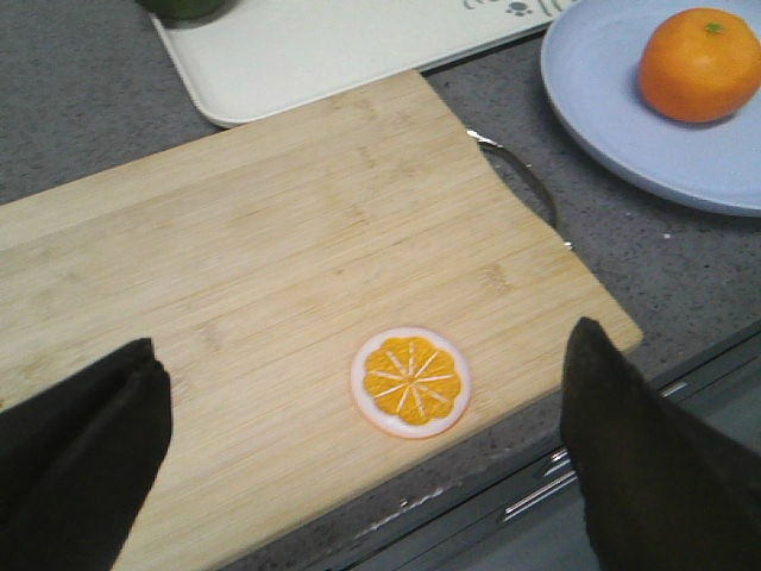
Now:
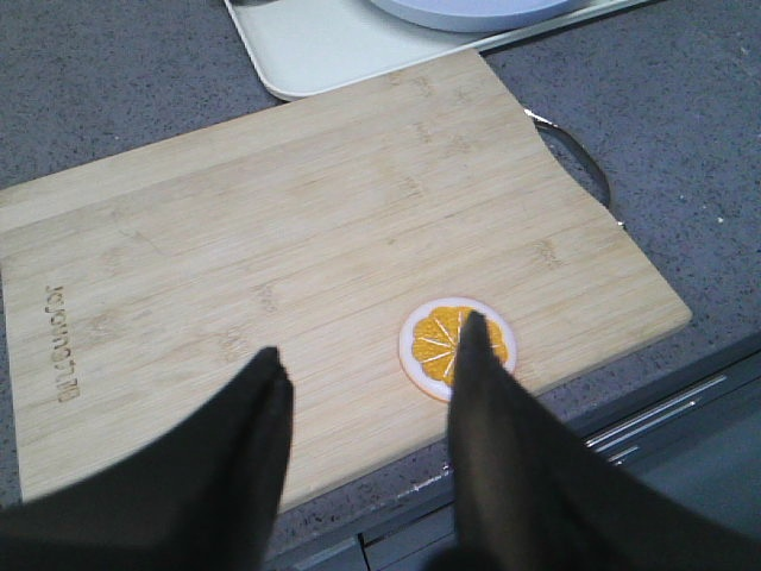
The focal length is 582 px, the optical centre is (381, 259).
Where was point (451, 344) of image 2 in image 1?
[403, 376]
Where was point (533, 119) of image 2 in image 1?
[477, 140]
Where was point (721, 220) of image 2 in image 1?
[667, 236]
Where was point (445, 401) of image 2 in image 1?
[399, 436]
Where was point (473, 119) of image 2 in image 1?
[419, 142]
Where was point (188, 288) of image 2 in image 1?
[125, 331]
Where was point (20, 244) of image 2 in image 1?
out of view
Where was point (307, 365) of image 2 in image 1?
[254, 408]
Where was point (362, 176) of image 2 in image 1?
[307, 204]
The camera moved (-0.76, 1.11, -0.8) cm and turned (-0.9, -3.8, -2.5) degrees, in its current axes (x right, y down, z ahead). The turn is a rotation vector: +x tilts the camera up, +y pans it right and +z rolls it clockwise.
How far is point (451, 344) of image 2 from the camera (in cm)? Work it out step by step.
In image 1: (403, 376)
Lens distortion: small
Without the rotation = (403, 376) rotated by (0.9, 3.8, 2.5) degrees = (437, 369)
Shift in y = 369 - 344 = 25 px
Pixels from centre = 369 - 259 = 110 px
Depth = (focal length * move down - pixels from centre * move ahead) / shift = (582 * 1.11 - 110 * (-0.8)) / 25 = (646.02 - (-88)) / 25 = 734.02 / 25 = 29.4 cm
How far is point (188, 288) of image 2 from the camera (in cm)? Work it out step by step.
In image 1: (125, 331)
Lens distortion: small
Without the rotation = (125, 331) rotated by (0.9, 3.8, 2.5) degrees = (168, 310)
Shift in y = 310 - 288 = 22 px
Pixels from centre = 310 - 259 = 51 px
Depth = (focal length * move down - pixels from centre * move ahead) / shift = (582 * 1.11 - 51 * (-0.8)) / 22 = (646.02 - (-40.8)) / 22 = 686.82 / 22 = 31.2 cm
